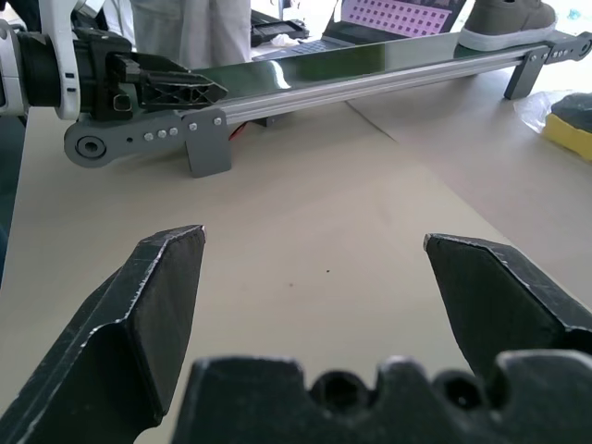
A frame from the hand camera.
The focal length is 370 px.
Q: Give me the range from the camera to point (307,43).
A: 91.5 centimetres
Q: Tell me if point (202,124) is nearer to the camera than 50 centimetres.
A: yes
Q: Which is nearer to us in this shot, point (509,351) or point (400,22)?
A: point (509,351)
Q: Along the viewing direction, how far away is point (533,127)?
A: 44.3 centimetres
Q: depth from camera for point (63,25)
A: 22.7 centimetres
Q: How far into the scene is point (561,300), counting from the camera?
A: 6.3 centimetres
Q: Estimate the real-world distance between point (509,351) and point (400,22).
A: 92.0 centimetres
